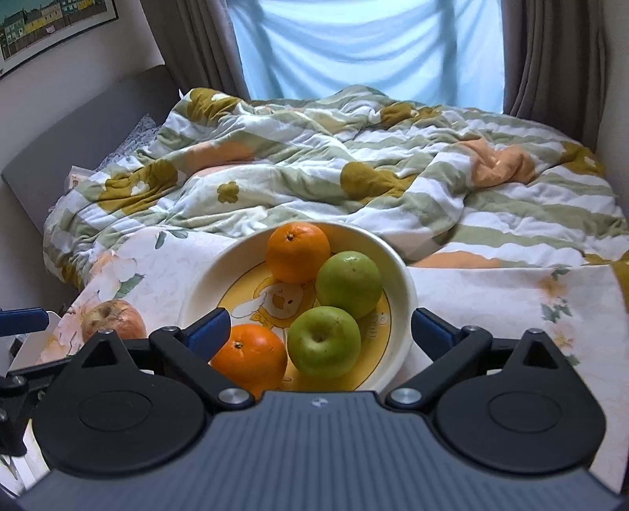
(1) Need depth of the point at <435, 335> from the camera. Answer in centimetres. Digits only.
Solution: 10.6
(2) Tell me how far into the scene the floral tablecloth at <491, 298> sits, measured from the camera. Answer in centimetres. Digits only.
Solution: 23.0
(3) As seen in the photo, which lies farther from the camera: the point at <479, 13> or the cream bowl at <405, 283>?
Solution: point at <479, 13>
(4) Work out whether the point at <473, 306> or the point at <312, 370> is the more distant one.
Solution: point at <473, 306>
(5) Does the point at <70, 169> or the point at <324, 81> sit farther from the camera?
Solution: point at <324, 81>
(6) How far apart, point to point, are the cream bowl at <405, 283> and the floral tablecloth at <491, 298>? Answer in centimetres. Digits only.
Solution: 9.3
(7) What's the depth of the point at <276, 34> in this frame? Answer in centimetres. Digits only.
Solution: 121.0
